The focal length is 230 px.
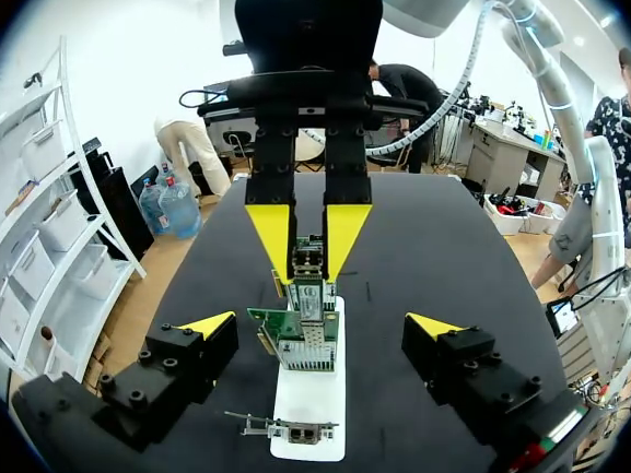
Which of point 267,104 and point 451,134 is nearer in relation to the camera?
point 267,104

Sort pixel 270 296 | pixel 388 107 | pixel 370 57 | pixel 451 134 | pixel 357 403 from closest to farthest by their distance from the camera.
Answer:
1. pixel 370 57
2. pixel 388 107
3. pixel 357 403
4. pixel 270 296
5. pixel 451 134

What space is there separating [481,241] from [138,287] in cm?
187.9

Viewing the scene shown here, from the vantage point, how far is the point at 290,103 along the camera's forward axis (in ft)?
0.374

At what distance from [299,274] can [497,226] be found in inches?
75.37

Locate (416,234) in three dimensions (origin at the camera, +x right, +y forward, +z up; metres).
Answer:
(0.201, 0.429, 0.004)

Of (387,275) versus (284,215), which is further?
(387,275)

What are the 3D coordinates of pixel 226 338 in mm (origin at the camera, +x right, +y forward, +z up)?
(-41, 93, -47)

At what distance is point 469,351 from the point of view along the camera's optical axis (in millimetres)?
62

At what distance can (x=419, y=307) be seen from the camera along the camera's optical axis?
30.8cm

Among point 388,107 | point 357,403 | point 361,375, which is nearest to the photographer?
point 388,107

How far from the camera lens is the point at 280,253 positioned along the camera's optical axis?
0.108m

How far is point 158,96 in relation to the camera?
5.601ft

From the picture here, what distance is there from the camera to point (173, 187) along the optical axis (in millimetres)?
1473

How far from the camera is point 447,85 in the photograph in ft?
6.854

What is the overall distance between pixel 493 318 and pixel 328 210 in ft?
1.151

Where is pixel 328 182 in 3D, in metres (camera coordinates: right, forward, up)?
(0.006, 0.109, 0.026)

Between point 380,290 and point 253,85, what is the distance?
318mm

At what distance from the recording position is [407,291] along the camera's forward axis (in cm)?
33.2

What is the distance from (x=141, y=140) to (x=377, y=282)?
8.164ft

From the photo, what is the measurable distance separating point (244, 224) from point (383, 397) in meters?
0.418

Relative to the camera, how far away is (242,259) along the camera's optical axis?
1.325 feet

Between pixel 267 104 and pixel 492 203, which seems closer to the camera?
pixel 267 104
